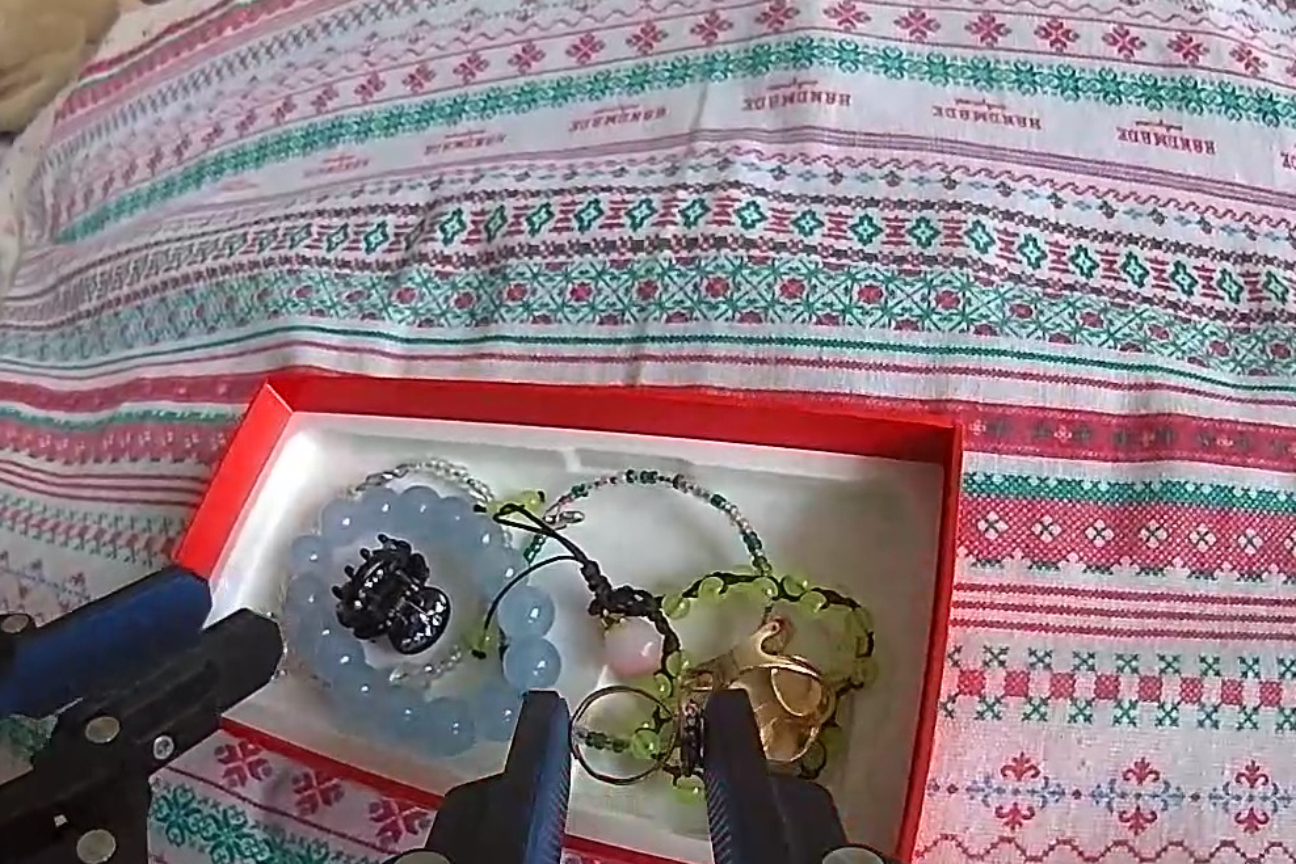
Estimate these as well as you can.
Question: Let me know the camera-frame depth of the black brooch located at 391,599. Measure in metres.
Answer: I'd estimate 0.171 metres.

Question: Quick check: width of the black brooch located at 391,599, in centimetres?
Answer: I'd estimate 2.5 centimetres.

